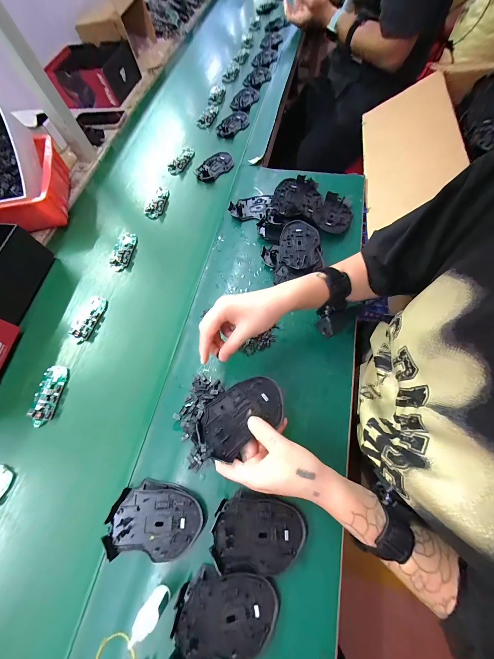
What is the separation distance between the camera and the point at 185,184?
61.4 centimetres

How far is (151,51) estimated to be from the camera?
0.91 metres

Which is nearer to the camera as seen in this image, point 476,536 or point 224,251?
point 476,536

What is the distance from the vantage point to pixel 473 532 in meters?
0.17

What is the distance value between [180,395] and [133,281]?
278 mm

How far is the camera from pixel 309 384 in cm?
40.4

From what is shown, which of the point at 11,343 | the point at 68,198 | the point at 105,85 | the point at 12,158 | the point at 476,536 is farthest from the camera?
the point at 105,85

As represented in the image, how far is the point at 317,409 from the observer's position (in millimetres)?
395

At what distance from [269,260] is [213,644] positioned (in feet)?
1.76

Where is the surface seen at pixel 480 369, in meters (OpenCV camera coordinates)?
(0.186, 0.032, 0.194)

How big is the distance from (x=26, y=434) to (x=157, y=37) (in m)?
1.41

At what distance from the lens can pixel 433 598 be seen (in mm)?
254

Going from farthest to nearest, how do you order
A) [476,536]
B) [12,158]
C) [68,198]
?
[68,198], [12,158], [476,536]

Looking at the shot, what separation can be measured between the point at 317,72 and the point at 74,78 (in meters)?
0.96

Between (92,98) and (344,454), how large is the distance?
118.3cm

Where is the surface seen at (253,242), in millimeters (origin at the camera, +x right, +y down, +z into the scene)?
(14, -182, 510)

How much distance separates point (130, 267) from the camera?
0.53 m

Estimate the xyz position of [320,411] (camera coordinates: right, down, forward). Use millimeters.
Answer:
(119, 132, 393)

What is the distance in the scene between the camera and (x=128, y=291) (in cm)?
50.8

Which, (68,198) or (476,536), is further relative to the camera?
(68,198)

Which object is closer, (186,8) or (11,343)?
(11,343)

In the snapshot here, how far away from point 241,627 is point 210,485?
0.14m

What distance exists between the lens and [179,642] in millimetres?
262
